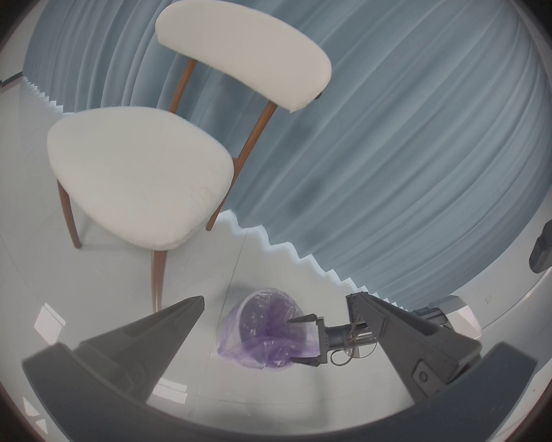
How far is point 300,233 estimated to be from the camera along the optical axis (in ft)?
3.107

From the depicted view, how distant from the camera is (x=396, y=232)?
0.798m

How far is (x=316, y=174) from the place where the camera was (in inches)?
27.48

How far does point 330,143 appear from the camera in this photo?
0.576m

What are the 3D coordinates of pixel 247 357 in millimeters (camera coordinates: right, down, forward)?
(-64, 314, 299)

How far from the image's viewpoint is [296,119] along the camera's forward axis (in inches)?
21.51

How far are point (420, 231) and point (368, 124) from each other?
27.12 inches

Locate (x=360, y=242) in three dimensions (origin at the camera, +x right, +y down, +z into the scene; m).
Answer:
(0.487, 0.123, 0.855)

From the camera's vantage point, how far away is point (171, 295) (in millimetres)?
473

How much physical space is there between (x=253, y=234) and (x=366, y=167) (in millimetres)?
671

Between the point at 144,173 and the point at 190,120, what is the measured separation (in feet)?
1.619

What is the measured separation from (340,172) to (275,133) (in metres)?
0.304

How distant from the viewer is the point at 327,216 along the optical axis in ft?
2.761

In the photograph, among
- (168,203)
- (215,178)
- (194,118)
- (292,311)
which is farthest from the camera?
(194,118)

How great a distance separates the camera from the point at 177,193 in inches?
8.88

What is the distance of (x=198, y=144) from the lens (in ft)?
1.115

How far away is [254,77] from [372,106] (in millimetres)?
447

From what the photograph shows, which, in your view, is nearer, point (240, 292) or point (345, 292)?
point (240, 292)

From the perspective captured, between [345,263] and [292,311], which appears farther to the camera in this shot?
[345,263]

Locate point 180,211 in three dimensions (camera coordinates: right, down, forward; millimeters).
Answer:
(-140, -13, 213)

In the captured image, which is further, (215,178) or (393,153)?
(393,153)

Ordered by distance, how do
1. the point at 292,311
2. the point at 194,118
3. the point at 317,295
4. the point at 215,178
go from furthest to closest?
1. the point at 317,295
2. the point at 194,118
3. the point at 292,311
4. the point at 215,178

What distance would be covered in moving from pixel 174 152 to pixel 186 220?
16.6cm
